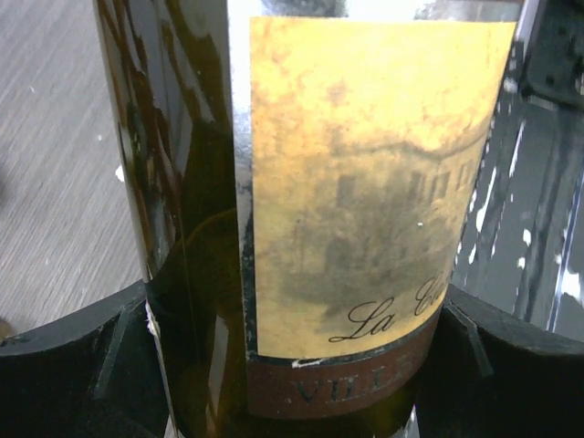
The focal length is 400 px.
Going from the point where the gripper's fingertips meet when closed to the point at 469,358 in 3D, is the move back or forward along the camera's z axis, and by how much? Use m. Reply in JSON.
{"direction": "back", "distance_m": 0.066}

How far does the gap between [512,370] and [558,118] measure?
9.53 inches

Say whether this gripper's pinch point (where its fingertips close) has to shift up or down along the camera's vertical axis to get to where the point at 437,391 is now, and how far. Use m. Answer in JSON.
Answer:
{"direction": "down", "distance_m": 0.026}

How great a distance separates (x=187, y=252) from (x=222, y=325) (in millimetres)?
14

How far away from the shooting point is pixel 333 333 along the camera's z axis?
66 mm

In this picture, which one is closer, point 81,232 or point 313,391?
point 313,391

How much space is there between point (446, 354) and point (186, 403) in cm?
6.2

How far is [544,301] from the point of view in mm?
215

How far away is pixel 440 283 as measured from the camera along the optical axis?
7.6 cm

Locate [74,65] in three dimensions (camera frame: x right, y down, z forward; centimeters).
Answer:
(-13.8, -9.8, 25.1)

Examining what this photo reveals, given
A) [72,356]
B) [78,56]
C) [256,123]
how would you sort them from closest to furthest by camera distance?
[256,123]
[72,356]
[78,56]

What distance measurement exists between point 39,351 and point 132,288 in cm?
4.7

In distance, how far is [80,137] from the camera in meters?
0.237

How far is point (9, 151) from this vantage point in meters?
0.233

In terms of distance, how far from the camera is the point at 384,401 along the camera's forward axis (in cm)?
8.1

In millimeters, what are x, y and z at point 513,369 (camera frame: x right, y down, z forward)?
(38, 26, 66)

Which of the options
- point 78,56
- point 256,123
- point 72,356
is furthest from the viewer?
point 78,56

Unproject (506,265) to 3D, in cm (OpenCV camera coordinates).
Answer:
(12.2, 2.6, 22.1)

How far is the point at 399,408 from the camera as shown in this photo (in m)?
0.088

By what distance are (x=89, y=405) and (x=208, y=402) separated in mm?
23

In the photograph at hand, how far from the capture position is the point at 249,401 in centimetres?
7.5

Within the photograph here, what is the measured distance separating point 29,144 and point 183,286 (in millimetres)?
221

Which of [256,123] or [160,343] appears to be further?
[160,343]

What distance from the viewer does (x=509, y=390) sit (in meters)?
0.067

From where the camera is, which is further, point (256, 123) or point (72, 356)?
point (72, 356)

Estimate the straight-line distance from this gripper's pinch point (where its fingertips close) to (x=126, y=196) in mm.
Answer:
127

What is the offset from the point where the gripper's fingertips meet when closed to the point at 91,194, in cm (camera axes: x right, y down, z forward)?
(-11.5, -3.3, 7.8)
